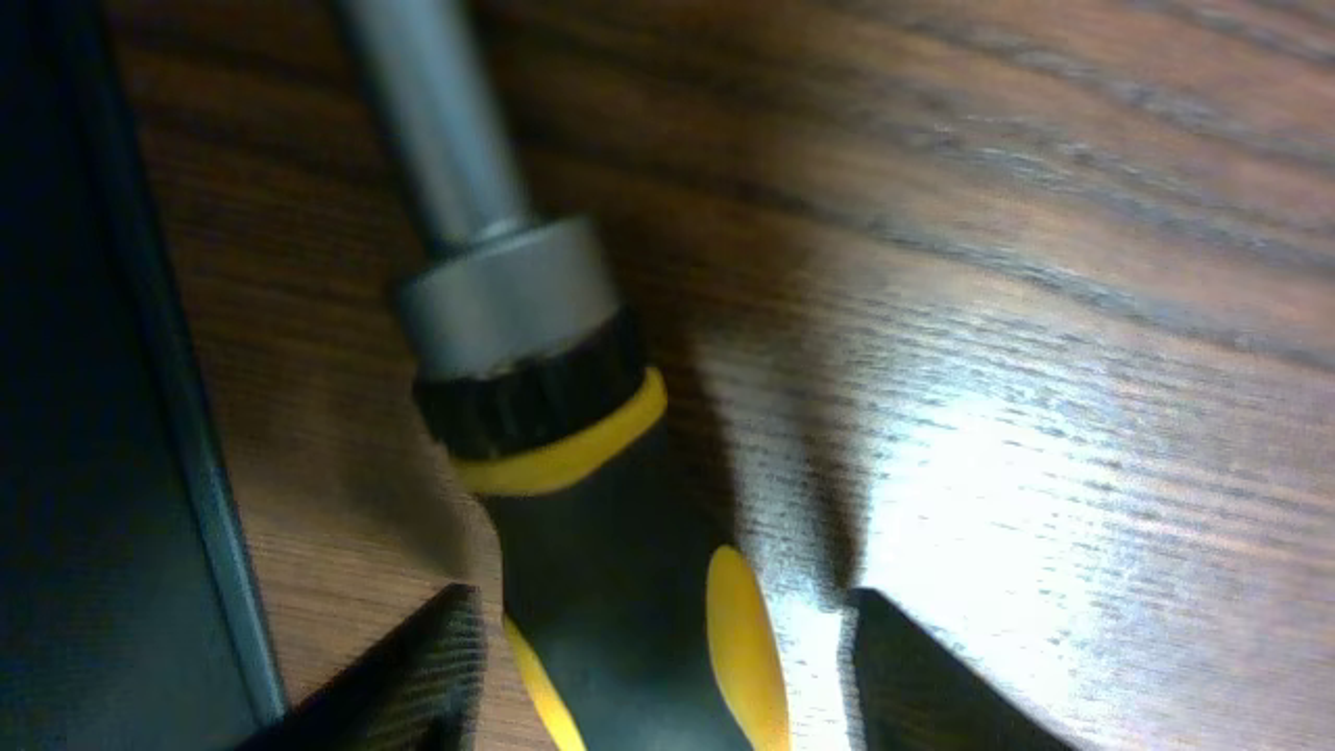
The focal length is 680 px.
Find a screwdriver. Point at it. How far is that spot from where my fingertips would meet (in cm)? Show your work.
Where the fingertips would meet: pixel (660, 621), depth ≈ 9.5 cm
Screwdriver: pixel (637, 622), depth ≈ 7.1 cm
Ahead = object depth - fingertip depth = 7.1 - 9.5 = -2.4 cm
Right of the fingertips ≈ -0.2 cm
Down from the fingertips ≈ -0.9 cm
Distance = √(ahead² + right² + down²) = √((-2.4)² + (-0.2)² + (-0.9)²) = 2.6 cm
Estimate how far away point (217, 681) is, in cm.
11.0
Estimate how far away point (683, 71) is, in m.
0.073
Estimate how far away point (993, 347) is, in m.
0.085
